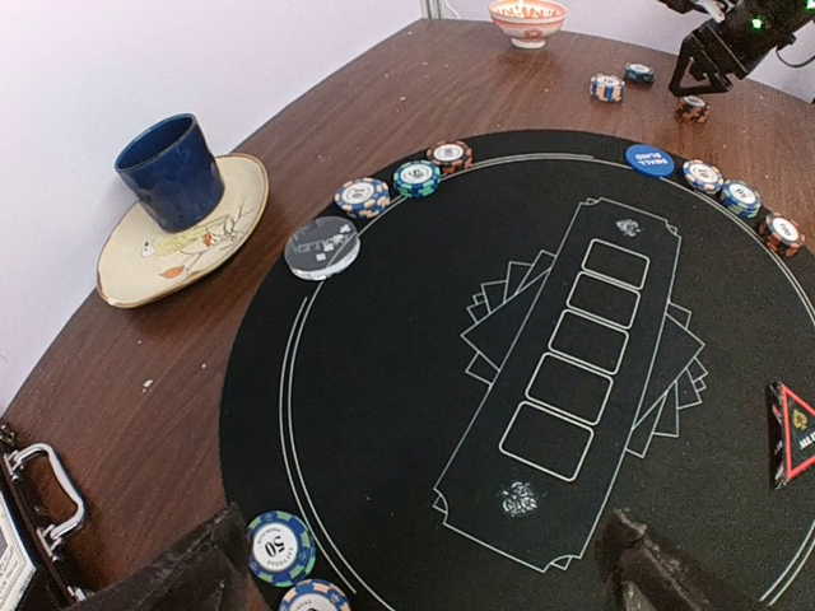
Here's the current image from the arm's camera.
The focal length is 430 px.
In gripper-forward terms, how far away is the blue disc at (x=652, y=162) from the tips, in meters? roughly 0.307 meters
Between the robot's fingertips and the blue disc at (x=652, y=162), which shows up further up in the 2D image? the blue disc at (x=652, y=162)
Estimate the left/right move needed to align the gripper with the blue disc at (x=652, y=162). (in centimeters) right 21.1 centimeters
